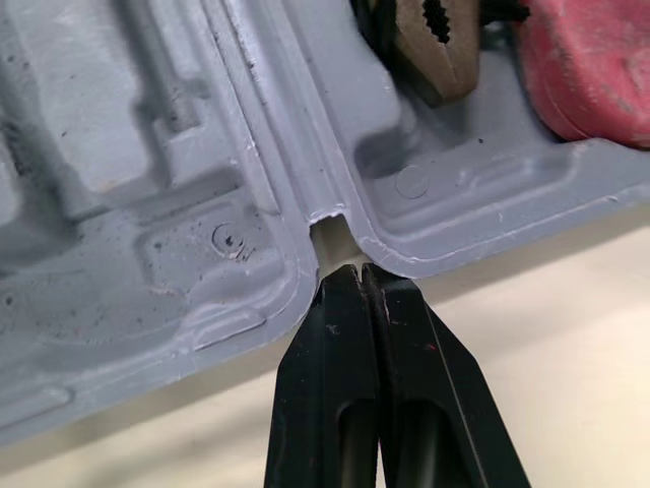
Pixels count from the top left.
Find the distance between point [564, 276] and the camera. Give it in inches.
3.9 in
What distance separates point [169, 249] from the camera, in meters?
0.102 m
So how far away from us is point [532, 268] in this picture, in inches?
3.9 in
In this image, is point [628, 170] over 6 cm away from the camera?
yep
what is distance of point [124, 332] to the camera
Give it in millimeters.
99 mm
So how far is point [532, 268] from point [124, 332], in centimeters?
10.3 cm
